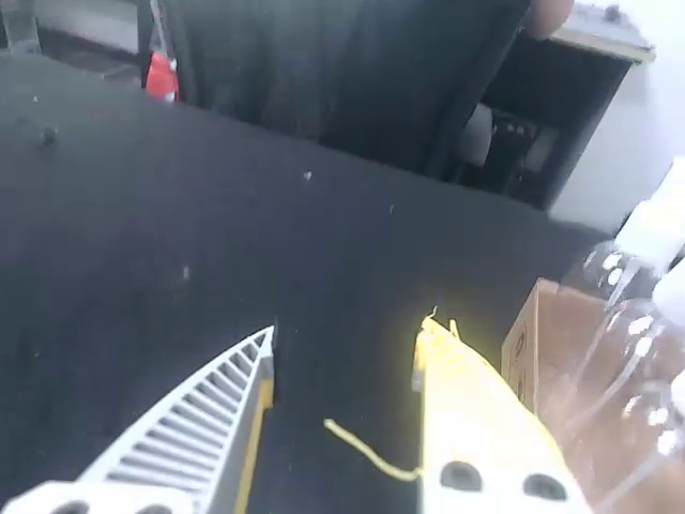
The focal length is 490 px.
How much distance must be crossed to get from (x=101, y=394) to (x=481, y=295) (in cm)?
24.1

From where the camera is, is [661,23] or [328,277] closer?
[328,277]

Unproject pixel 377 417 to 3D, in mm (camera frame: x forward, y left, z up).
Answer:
(252, -24, -85)

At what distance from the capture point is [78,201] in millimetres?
351

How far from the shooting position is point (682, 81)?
1266mm

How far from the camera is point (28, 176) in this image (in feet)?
1.197

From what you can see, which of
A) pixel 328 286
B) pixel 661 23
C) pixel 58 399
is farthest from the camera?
pixel 661 23

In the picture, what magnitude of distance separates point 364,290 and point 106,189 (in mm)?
209

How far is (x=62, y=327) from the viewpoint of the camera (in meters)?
0.264

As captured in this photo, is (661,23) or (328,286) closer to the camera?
(328,286)

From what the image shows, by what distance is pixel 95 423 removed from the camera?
0.226m

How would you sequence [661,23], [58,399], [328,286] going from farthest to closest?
[661,23], [328,286], [58,399]

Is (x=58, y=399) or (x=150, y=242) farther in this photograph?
(x=150, y=242)

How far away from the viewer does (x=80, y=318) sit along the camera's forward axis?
0.889 ft

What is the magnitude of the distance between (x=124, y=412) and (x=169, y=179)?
8.31 inches

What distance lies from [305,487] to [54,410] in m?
0.122

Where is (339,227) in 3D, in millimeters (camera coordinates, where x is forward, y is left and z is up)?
(376, -7, 19)

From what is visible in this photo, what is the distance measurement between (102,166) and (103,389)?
215 mm

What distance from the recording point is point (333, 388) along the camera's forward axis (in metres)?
0.262

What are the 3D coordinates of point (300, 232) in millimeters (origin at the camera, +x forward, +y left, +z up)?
(363, 23, 14)

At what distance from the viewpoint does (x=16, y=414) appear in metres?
0.223

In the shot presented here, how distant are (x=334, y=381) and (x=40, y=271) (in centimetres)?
18.8

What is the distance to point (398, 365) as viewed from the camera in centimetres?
28.1
